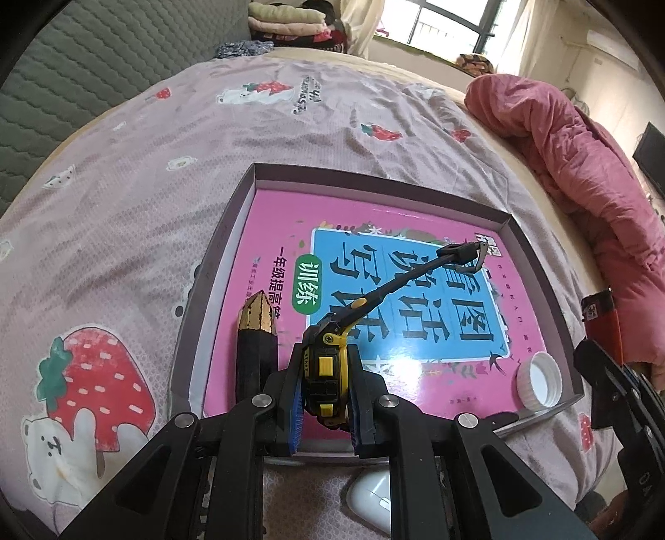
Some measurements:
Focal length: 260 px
[request] Q: distance between the point at (267, 67) and the point at (317, 466) (cm)?
[reply] 83.4 centimetres
[request] Could you work out the distance between the point at (495, 193) and the point at (171, 326) (cm)?
[reply] 48.7 centimetres
[request] Give the depth of the point at (495, 193) relative to the camera. I need it in cm.
[reply] 35.7 centimetres
[request] Check if the point at (353, 189) is closer to camera than the point at (182, 355). Write 1 for yes and 0 for no.
[reply] 0
[request] What's the distance to the point at (267, 67) from the camera position (cm)?
[reply] 51.4 centimetres
[request] What's the z-distance of the point at (171, 326) from the camera (cm)?
[reply] 14.9 centimetres
[request] The point at (317, 466) vs the point at (159, 212), which is nearer the lens?
[reply] the point at (317, 466)
[request] I'm wondering how far the point at (182, 355) is from the point at (159, 212). I need it in cm.
[reply] 15.3 centimetres
